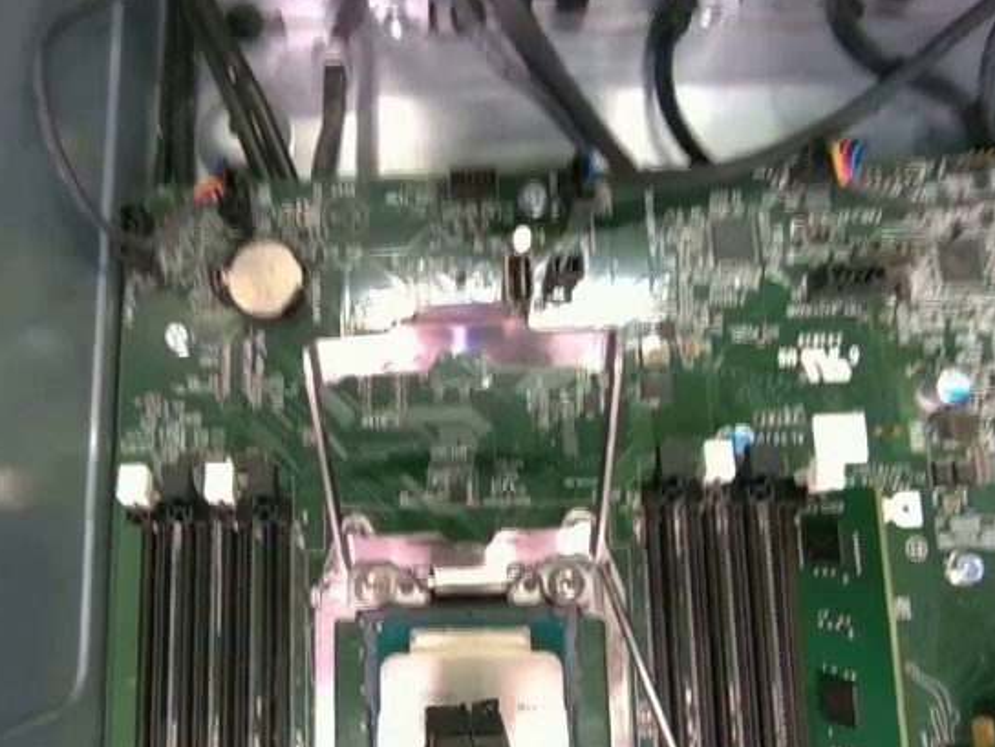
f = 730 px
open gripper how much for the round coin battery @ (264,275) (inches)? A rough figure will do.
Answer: Approximately 1 in.
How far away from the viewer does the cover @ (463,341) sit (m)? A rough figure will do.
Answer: The camera is 0.18 m from the cover @ (463,341).
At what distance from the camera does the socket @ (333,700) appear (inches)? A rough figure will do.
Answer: 7 in from the camera.
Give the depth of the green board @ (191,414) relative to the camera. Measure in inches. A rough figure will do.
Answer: Estimated at 7 in.
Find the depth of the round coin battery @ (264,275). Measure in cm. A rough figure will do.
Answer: Somewhere near 19 cm.
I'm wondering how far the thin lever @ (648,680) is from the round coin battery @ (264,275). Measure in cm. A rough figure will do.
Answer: Close to 14 cm.
